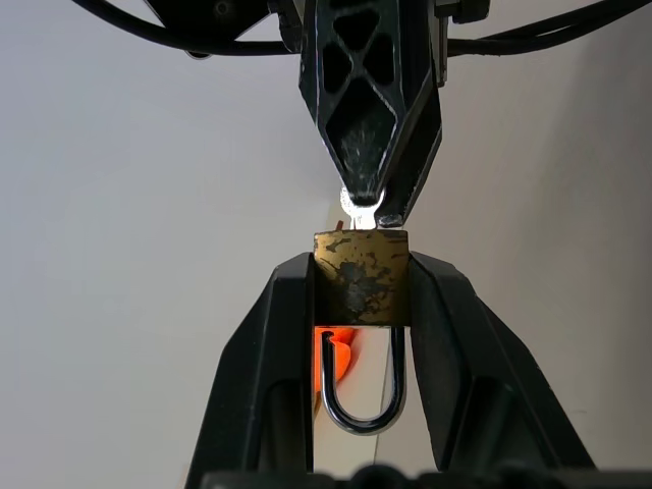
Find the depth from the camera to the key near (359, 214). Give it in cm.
10.0 cm

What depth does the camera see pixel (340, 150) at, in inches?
3.6 in

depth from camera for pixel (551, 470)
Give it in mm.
49 mm

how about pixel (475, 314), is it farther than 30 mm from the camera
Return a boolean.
true

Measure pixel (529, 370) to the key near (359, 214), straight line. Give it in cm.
5.2 cm

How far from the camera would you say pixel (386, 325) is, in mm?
91 mm

